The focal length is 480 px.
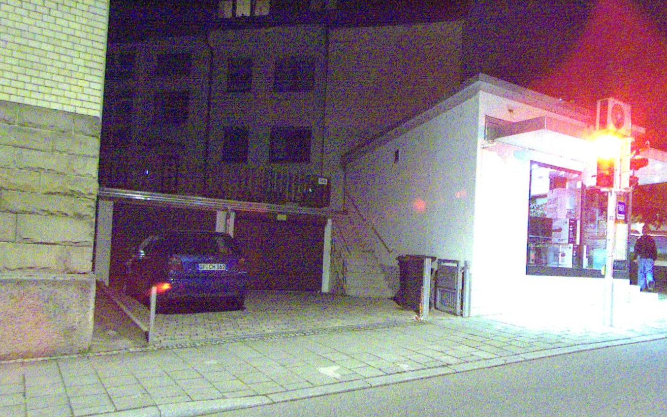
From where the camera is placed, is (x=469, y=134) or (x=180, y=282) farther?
(x=469, y=134)

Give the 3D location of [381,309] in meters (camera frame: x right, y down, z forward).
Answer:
(0.89, 1.82, 9.03)

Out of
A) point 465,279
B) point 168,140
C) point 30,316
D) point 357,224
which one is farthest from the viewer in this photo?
point 168,140

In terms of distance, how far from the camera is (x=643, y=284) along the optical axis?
14.2 metres

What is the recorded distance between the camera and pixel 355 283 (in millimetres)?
12076

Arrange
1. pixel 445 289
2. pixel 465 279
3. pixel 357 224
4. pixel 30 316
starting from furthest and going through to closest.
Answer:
pixel 357 224
pixel 445 289
pixel 465 279
pixel 30 316

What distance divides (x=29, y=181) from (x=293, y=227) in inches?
339

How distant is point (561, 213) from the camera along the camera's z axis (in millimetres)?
11139

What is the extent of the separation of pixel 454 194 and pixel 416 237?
184 centimetres

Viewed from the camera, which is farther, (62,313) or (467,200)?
(467,200)

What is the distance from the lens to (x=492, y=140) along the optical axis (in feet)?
30.9

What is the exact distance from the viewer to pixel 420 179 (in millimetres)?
11141

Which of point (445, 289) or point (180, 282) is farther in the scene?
point (445, 289)

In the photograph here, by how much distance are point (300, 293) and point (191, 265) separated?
3.83 metres

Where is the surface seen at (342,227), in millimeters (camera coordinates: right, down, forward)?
(288, 589, 15405)

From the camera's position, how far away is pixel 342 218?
1597 cm

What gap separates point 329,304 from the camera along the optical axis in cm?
943

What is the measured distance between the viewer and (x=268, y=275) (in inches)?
517

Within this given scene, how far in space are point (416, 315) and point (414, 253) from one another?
76.7 inches

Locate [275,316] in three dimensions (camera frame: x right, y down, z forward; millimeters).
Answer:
(-962, 1734, 8004)

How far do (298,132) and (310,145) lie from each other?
106 centimetres

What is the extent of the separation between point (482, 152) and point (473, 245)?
167cm

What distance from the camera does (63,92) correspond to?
547 cm
